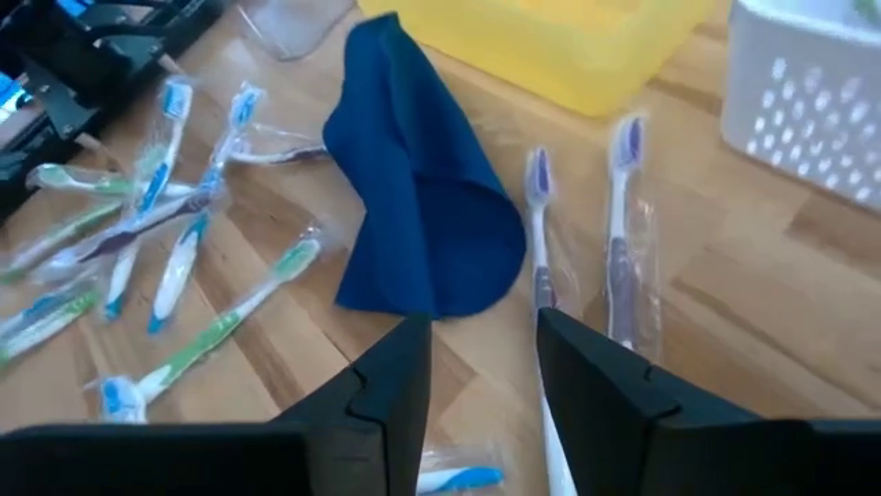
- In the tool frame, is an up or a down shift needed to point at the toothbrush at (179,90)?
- Up.
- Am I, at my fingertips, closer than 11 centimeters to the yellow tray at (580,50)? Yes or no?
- No.
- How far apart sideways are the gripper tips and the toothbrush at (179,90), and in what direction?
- Left: 8.7 inches.
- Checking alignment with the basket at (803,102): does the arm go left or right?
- Right.
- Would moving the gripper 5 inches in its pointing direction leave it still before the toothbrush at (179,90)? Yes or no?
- Yes.
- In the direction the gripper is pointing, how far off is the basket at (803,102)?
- 2.9 inches.
